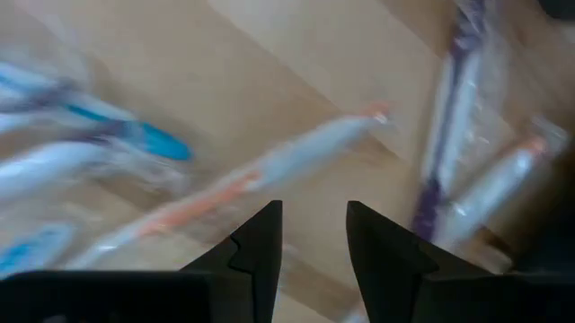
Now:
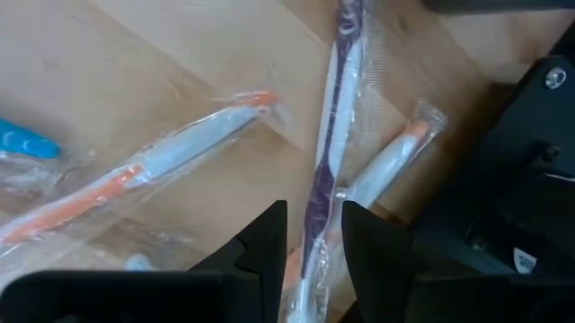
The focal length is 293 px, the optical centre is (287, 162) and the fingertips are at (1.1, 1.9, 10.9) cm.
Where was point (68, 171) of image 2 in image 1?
[196, 173]
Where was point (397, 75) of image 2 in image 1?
[510, 89]
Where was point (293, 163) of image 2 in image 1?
[397, 174]
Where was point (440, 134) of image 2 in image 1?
[562, 150]
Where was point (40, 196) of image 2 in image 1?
[170, 195]
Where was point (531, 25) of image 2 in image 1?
out of view
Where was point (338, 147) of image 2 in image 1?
[449, 160]
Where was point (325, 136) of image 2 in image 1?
[435, 149]
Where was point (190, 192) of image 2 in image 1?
[298, 198]
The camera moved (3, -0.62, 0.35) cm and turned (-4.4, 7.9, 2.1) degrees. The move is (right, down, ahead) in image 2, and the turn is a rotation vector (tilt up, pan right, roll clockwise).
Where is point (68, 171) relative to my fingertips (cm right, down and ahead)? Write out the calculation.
Same point in image 1: (196, 173)
Lens distortion: small
Corrected for the turn = (196, 173) rotated by (4.4, -7.9, -2.1) degrees = (150, 155)
Parallax in x = 150 - 68 = 82 px
Pixels from centre = 150 - 287 = -137 px
Depth = (focal length * move right - pixels from centre * move ahead) / parallax = (293 * 3 - (-137) * 0.35) / 82 = (879 - (-47.95)) / 82 = 926.95 / 82 = 11.3 cm
Right of the camera: about -8.6 cm
Down from the camera: about 0.3 cm
Offset = (right, down, depth) - fingertips = (-8.6, 0.3, 11.3) - (1.1, 1.9, 10.9) = (-9.7, -1.6, 0.4) cm
Is that point where the fingertips would close? no
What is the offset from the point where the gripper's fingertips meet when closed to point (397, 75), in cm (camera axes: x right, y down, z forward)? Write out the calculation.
Same point in image 1: (510, 89)
Lens distortion: small
Corrected for the turn = (510, 89) rotated by (4.4, -7.9, -2.1) degrees = (453, 65)
Parallax in x = 453 - 397 = 56 px
Pixels from centre = 453 - 287 = 166 px
Depth = (focal length * move right - pixels from centre * move ahead) / parallax = (293 * 3 - 166 * 0.35) / 56 = (879 - 58.1) / 56 = 820.9 / 56 = 14.7 cm
Right of the camera = (x - centre x) * depth / focal length = (397 - 287) * 14.7 / 293 = 5.5 cm
Down from the camera = (y - centre y) * depth / focal length = (75 - 162) * 14.7 / 293 = -4.4 cm
Offset = (right, down, depth) - fingertips = (5.5, -4.4, 14.7) - (1.1, 1.9, 10.9) = (4.4, -6.3, 3.8) cm
Is that point where the fingertips would close? no
